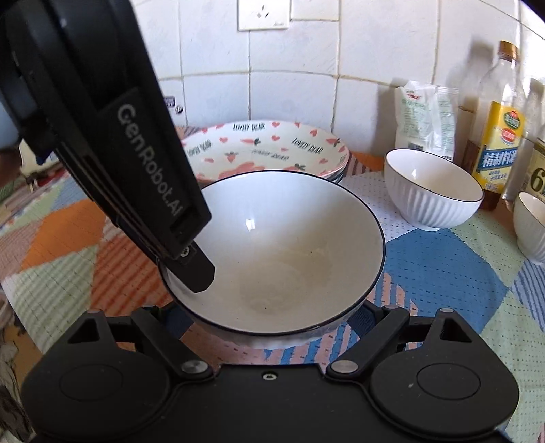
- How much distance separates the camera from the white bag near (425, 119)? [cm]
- The white bag near (425, 119) sits about 27.5 centimeters away.
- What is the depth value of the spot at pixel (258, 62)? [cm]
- Maybe 35.4 centimeters.
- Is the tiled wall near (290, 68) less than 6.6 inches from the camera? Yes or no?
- no
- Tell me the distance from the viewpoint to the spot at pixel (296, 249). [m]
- 0.154 meters, roughly.
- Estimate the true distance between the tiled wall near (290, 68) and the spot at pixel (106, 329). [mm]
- About 423 millimeters, straight-line.
